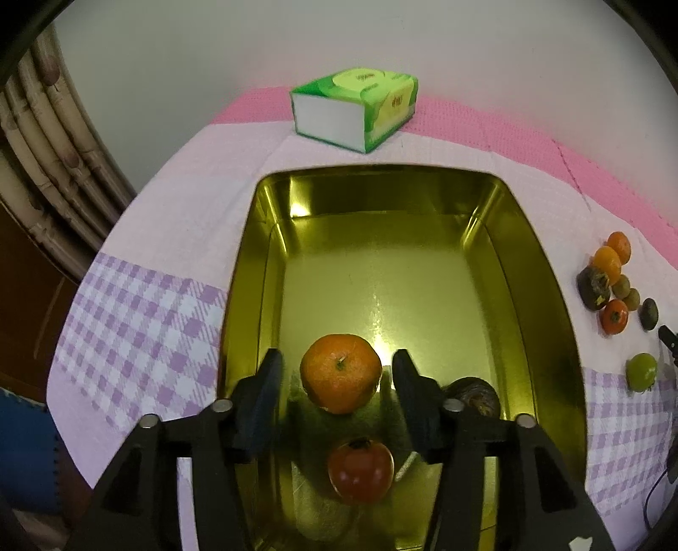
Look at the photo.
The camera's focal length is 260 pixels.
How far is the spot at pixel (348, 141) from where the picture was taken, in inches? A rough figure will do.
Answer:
Somewhere near 9 inches.
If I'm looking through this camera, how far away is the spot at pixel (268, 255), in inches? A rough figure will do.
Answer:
Close to 7 inches.
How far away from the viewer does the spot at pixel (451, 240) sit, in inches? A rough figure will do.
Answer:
Roughly 7 inches from the viewpoint.
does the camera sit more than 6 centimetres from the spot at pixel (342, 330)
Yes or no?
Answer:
yes
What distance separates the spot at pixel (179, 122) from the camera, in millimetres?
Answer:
That's 461 millimetres.
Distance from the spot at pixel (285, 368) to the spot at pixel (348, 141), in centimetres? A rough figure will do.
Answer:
Just about 22 centimetres.
